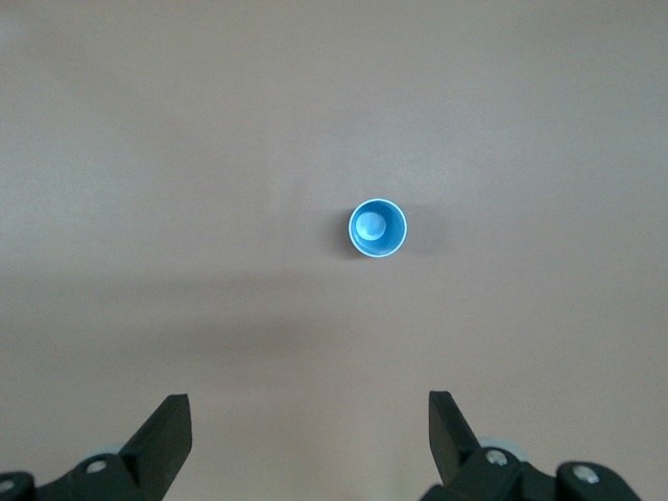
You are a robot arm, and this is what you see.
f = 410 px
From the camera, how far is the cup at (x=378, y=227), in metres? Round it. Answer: 0.64
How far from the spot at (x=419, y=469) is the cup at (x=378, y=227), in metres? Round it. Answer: 0.43
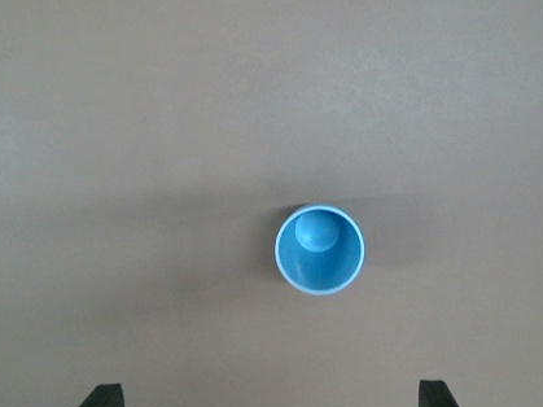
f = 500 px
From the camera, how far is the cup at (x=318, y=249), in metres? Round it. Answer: 0.55
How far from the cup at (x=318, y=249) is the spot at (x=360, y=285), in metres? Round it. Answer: 0.06
